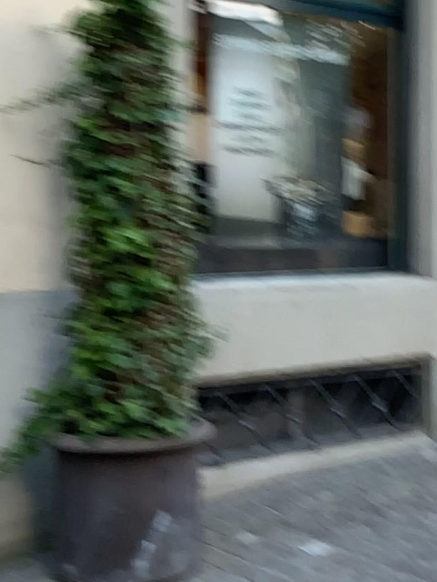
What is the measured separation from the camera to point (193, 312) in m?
4.85

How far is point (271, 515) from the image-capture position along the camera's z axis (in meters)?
4.35

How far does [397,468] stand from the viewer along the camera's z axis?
483 centimetres

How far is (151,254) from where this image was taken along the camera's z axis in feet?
13.4

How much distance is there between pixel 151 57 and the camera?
160 inches

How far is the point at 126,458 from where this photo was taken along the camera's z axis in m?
3.89

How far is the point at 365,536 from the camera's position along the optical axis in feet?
13.4

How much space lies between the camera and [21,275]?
4.29 m

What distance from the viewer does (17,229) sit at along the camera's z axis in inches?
168
